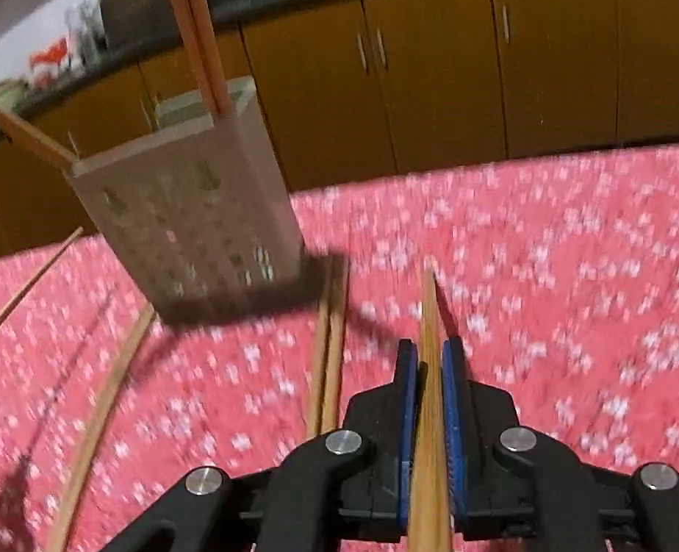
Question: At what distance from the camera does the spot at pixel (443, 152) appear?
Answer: Maybe 1445 mm.

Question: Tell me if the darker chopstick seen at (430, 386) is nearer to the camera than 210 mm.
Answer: yes

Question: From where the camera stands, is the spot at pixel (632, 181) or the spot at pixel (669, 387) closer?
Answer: The spot at pixel (669, 387).

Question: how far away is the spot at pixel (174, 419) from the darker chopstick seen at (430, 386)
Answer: roughly 217 mm

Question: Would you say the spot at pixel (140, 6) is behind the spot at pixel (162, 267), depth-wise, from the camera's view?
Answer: yes

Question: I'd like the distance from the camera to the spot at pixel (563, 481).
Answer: About 65 mm from the camera.

